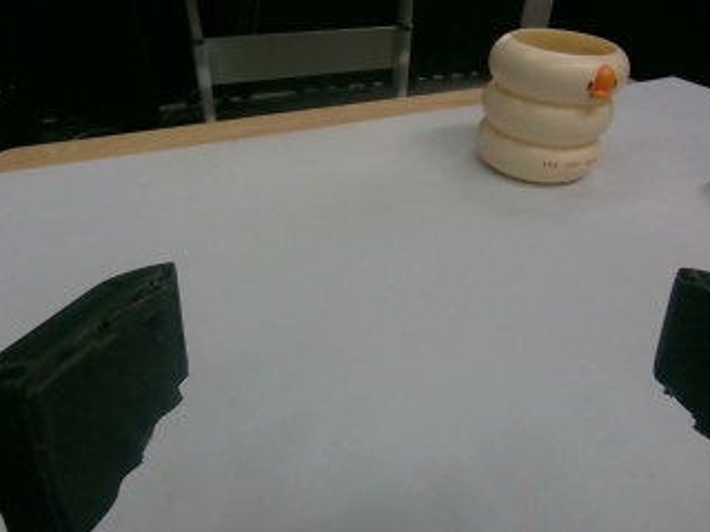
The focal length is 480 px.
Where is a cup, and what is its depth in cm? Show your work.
Pixel: (560, 69)
Endpoints: (485, 95), (612, 116)
Size in the image = √((612 − 485)² + (116 − 95)²) = 129 px
Physical size ≈ 9.6 cm
Distance = focal length × physical size / size in the image = 480 × 9.6 / 129 = 35.7 cm
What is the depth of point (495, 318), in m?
0.263
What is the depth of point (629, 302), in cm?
28.0
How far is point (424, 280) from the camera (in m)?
0.285
